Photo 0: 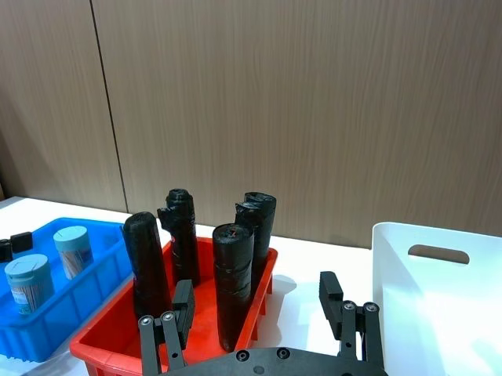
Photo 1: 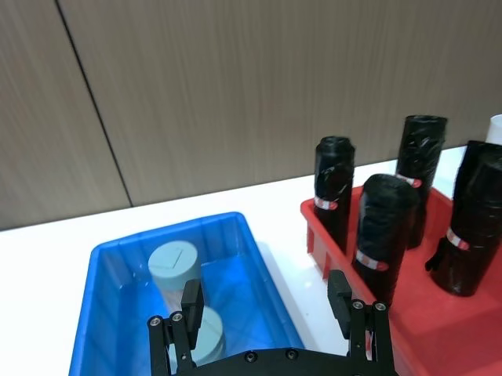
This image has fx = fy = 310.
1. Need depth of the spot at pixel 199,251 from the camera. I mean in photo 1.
approximately 39.2 centimetres
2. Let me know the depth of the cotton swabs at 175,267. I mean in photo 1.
approximately 29.8 centimetres
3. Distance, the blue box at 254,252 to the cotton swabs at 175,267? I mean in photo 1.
approximately 8.3 centimetres
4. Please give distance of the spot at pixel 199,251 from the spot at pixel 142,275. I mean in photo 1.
approximately 7.7 centimetres
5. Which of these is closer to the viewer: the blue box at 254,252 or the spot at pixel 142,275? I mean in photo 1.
the blue box at 254,252
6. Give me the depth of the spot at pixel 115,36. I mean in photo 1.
approximately 39.9 centimetres
